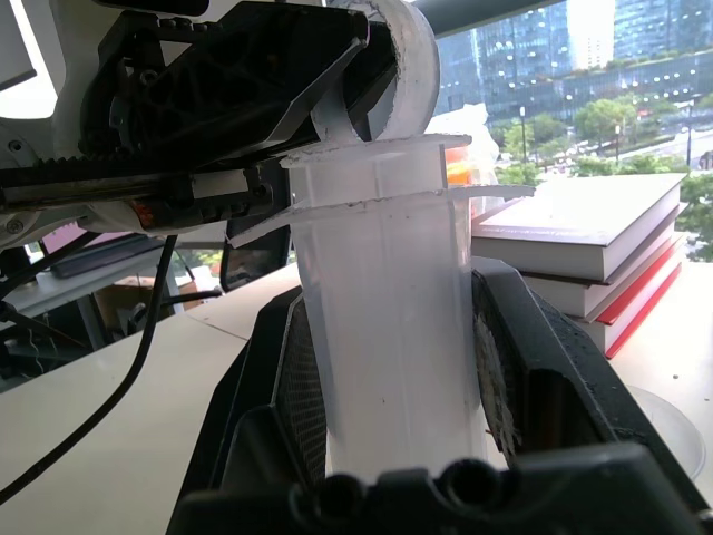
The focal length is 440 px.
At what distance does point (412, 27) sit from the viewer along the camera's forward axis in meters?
0.076

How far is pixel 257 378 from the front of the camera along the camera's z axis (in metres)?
0.069

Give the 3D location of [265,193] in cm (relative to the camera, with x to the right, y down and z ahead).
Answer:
(-2.7, -2.3, 13.9)

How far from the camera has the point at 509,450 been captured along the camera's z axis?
6.9cm

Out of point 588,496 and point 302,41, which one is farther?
point 302,41

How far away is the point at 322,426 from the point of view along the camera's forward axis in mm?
88

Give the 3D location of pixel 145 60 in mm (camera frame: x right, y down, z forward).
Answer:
(-56, -56, 120)

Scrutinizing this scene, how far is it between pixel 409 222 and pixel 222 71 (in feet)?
0.172

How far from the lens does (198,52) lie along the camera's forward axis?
0.095 metres

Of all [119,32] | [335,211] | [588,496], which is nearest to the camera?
[588,496]

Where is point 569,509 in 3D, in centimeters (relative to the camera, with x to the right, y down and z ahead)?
(2.5, 2.7, 5.0)

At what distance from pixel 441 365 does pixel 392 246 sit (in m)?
0.026

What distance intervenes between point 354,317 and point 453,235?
0.023 metres

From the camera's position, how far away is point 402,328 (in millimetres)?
82

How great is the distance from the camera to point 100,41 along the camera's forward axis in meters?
0.131

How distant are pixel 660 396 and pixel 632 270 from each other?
12.8cm

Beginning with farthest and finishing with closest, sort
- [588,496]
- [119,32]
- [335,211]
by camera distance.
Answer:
1. [119,32]
2. [335,211]
3. [588,496]

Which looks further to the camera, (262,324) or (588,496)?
(262,324)

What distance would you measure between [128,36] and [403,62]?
0.284 ft

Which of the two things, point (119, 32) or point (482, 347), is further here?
point (119, 32)

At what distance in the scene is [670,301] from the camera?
18.31 inches

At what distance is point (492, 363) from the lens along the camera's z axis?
7.7 centimetres

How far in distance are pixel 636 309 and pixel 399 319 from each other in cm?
43.4
